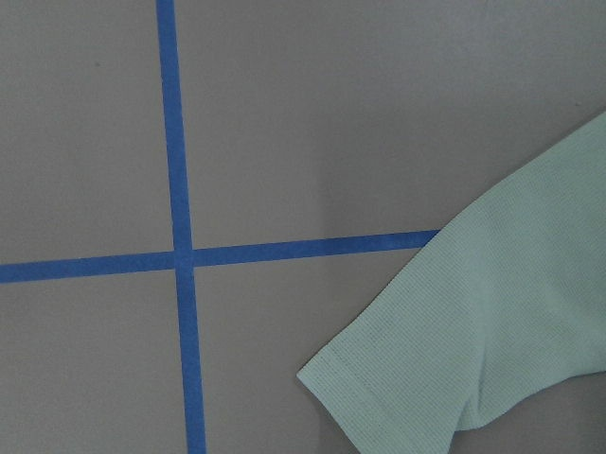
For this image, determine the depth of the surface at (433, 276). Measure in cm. 25.6
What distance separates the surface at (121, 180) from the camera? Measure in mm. 242
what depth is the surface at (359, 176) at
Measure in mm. 261
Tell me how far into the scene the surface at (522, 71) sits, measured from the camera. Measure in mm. 282
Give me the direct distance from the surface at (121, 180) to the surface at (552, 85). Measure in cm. 27.2
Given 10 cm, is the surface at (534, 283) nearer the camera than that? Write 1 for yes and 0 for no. 0
